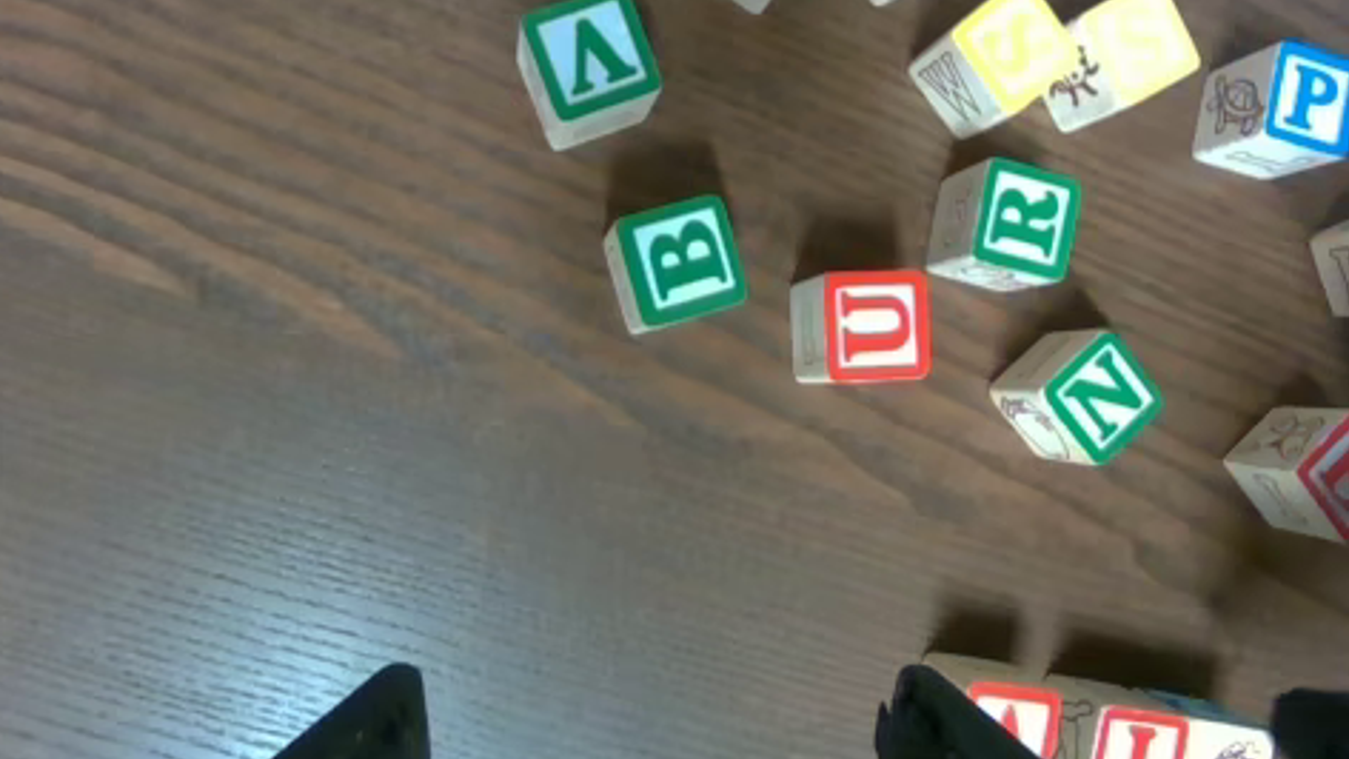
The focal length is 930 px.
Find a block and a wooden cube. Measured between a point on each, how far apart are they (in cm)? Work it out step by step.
Block: at (1279, 115), depth ~ 27.4 cm
Wooden cube: at (1310, 463), depth ~ 27.7 cm
Difference across the image ~ 10.5 cm
Depth difference = 27.7 - 27.4 = 0.3 cm
Total distance = sqrt(difference across the image**2 + depth difference**2) = sqrt(10.5**2 + 0.3**2) = 10.5 cm
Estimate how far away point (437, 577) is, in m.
0.27
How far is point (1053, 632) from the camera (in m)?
0.30
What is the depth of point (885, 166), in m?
0.29
